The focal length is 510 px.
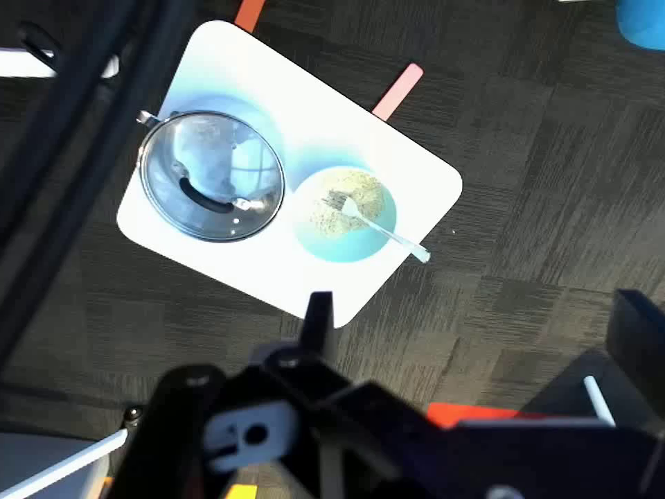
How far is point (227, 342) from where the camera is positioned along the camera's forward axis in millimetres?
1699

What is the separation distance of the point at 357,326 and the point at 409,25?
927mm

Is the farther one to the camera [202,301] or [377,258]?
[202,301]

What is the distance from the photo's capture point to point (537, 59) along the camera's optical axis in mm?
1235

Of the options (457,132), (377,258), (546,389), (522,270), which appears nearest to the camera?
(377,258)

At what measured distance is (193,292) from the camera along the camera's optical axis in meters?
1.60

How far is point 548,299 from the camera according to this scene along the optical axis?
1620mm

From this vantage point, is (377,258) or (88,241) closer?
(377,258)

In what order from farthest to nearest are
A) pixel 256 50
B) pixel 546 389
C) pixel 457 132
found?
pixel 546 389 → pixel 457 132 → pixel 256 50

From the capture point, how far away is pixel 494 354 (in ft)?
5.72

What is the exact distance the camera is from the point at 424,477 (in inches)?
2.86

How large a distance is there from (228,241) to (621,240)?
1322 millimetres

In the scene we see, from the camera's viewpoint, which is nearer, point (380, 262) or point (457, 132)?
point (380, 262)

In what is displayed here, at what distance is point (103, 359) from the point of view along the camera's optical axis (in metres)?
1.74

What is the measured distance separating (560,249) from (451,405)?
0.73 m

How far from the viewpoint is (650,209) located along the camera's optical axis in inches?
56.87

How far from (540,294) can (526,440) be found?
5.431 feet

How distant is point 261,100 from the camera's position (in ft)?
2.21

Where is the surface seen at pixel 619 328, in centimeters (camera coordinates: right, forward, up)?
(8.7, 14.8, -2.4)

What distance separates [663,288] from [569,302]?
1.033 ft

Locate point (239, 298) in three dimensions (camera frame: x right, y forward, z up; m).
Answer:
(-0.286, 1.607, -0.152)

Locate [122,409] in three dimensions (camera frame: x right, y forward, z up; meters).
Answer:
(-0.737, 1.866, -0.566)

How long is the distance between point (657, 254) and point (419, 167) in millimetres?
1209
